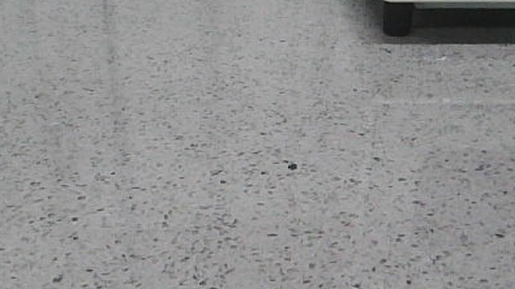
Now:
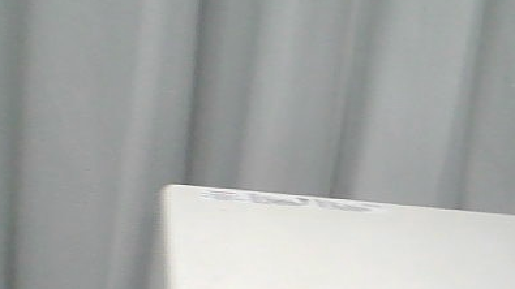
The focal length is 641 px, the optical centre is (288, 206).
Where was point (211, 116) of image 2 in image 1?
out of view
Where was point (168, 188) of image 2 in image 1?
out of view
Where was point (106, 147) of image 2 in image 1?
out of view
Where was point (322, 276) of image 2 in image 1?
out of view
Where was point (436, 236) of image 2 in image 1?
out of view
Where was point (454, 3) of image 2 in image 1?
out of view
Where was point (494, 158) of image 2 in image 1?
out of view
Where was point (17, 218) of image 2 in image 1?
out of view
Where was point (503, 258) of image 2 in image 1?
out of view
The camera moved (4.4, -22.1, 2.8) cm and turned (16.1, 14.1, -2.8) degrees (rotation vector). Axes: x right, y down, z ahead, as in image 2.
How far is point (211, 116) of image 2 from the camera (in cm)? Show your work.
Same point in image 1: out of view, so can't triangulate
Depth by eye ≈ 59.2 cm
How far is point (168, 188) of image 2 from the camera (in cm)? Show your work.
Same point in image 1: out of view, so can't triangulate
Depth by eye ≈ 47.6 cm
